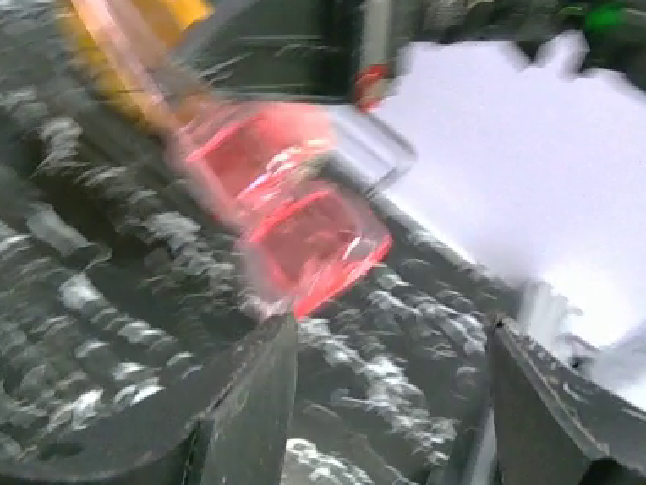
**Question:** So which is further, the spot at pixel <514, 448> or the blurred red lenses at <288, 212>? Reply in plain English.
**Answer:** Probably the blurred red lenses at <288, 212>.

**Question:** Which has the larger depth value, the spot at pixel <352, 97> or the spot at pixel <565, 149>? Reply in plain English.
**Answer:** It's the spot at pixel <565, 149>.

**Question:** the depth at the spot at pixel <601, 460> in m? Reply in plain English.
**Answer:** The camera is 0.070 meters from the spot at pixel <601, 460>.

**Question:** Quick check: how far is the blurred red lenses at <288, 212> from the spot at pixel <553, 283> in m? Reply in plain English.
**Answer:** 0.763 meters or so.

